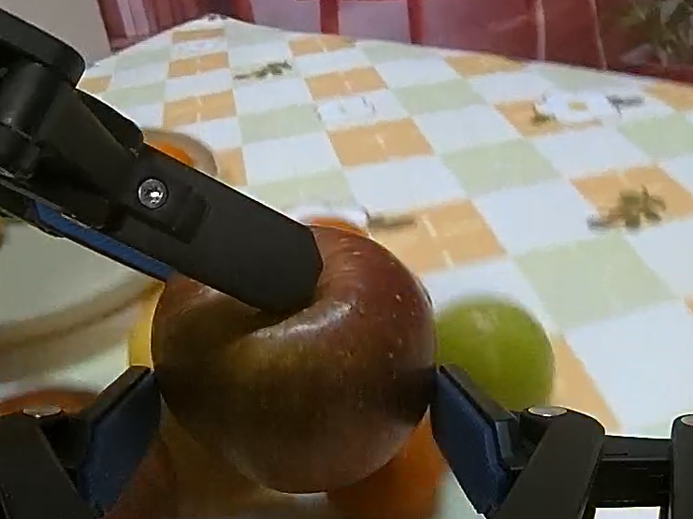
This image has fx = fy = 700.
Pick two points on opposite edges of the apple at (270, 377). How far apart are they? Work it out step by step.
Real size ≈ 5.5 cm
Opposite edges: (171, 412), (433, 320)
Size in the image = √((433 - 171)² + (412 - 320)²) = 278 px
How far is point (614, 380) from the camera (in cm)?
22.7
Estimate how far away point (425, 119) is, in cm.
44.1
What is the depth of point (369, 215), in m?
0.35
